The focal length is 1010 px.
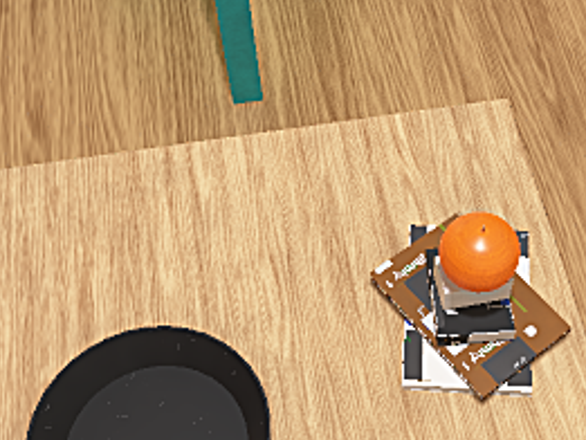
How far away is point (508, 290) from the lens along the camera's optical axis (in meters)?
1.05

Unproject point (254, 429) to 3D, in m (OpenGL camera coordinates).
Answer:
(-0.038, -0.214, -1.041)

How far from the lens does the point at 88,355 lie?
42.38 inches

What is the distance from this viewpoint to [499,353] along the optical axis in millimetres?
1061

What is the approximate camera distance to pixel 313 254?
117.3 centimetres

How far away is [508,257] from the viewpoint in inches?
38.70

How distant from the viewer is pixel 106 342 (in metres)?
1.08

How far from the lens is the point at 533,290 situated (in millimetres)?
1099

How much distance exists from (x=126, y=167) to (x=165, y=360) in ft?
0.90

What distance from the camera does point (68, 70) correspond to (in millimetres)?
2291

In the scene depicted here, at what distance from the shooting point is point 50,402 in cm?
105.5

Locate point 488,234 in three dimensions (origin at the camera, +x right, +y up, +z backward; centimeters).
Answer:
(19.2, -1.5, -98.3)

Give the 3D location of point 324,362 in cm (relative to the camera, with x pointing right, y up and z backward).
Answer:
(3.5, -15.4, -109.7)
